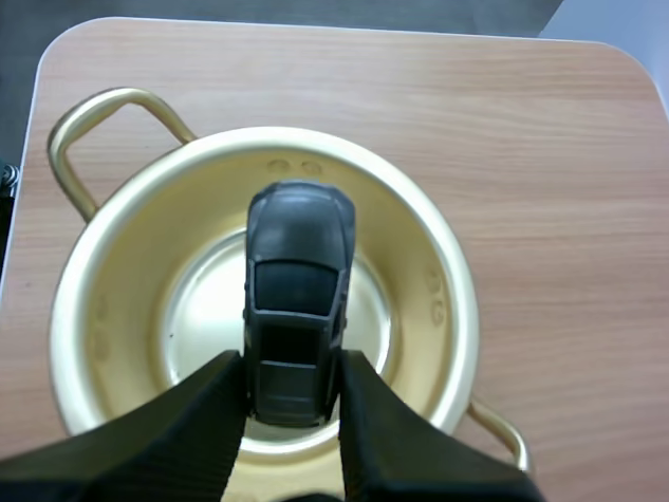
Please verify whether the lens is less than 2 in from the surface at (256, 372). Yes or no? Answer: no
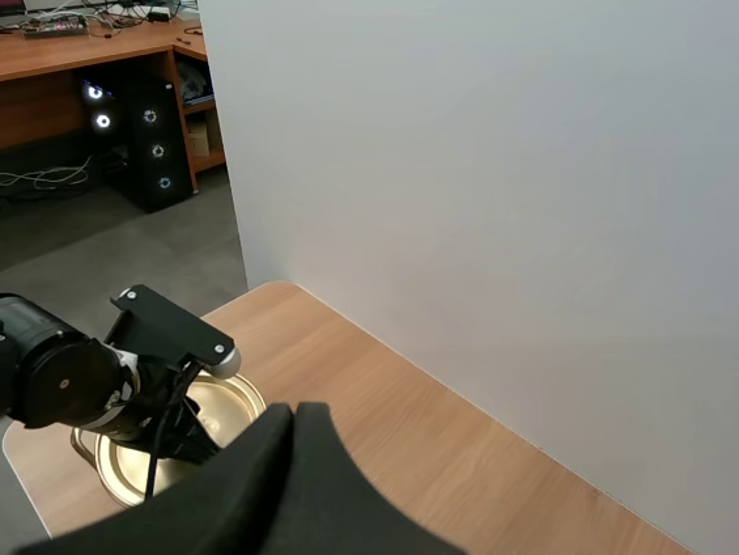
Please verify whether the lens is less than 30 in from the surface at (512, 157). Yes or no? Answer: yes
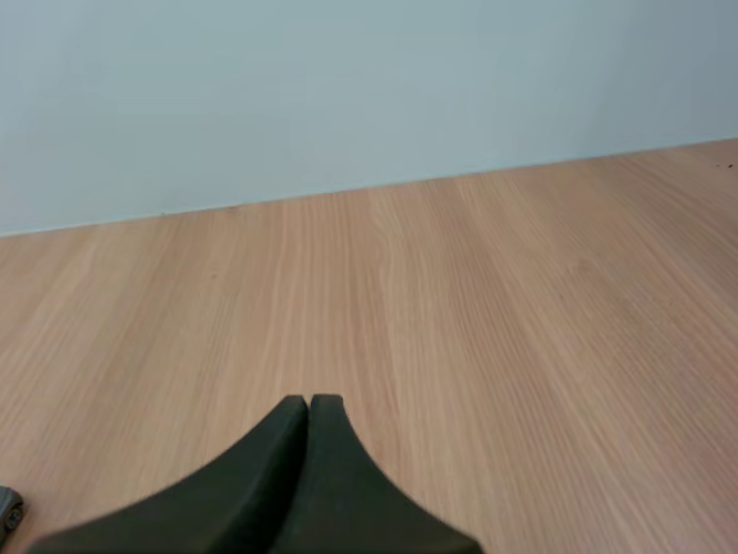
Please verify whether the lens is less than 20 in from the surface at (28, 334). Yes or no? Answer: yes
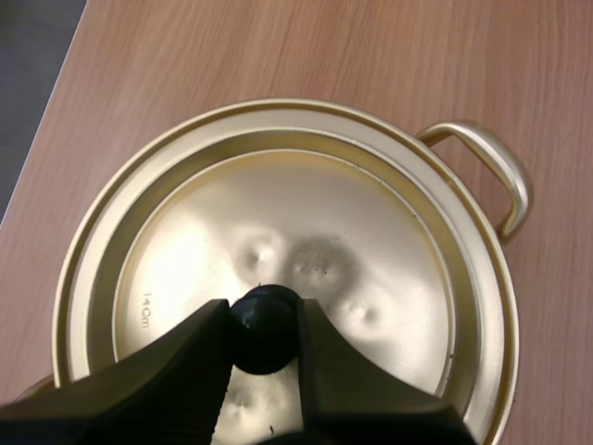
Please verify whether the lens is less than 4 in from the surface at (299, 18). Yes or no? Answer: no
